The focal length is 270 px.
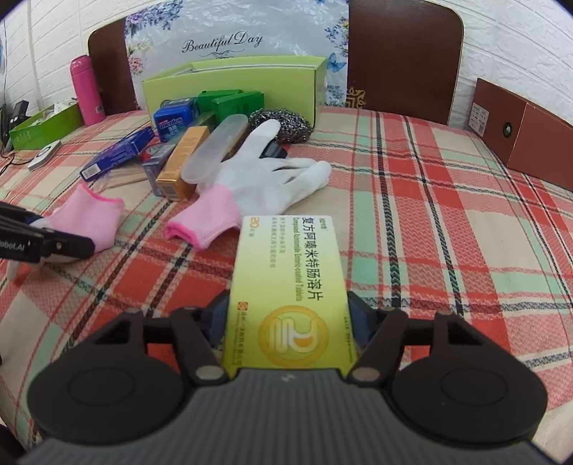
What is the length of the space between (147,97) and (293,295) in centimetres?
40.8

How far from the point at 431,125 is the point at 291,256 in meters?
0.391

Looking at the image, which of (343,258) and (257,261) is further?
(343,258)

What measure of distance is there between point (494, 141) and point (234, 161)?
41.0 cm

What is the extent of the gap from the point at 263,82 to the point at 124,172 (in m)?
0.216

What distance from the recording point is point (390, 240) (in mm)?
205

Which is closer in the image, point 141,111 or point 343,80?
point 343,80

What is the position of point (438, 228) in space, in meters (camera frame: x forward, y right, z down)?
(0.215, 0.137, -0.004)

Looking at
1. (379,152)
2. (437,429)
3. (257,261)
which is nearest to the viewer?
(437,429)

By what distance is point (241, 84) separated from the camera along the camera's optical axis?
0.315 m

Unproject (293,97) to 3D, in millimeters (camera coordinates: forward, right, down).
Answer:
(316, 7, -177)

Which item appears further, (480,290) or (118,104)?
(118,104)

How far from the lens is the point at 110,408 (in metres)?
0.037

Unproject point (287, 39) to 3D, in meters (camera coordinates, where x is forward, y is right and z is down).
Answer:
(0.387, -0.001, -0.349)

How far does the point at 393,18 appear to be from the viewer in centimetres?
31.9

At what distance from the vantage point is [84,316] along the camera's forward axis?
0.146 meters

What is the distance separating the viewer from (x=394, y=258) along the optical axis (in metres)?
0.191

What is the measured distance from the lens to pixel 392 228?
21.6 cm

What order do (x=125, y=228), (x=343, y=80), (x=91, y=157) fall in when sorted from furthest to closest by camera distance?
(x=343, y=80) → (x=91, y=157) → (x=125, y=228)

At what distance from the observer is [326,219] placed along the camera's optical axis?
174 mm

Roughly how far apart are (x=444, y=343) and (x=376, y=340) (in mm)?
21

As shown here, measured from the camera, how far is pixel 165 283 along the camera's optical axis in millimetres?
173

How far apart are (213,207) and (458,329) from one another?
176 millimetres
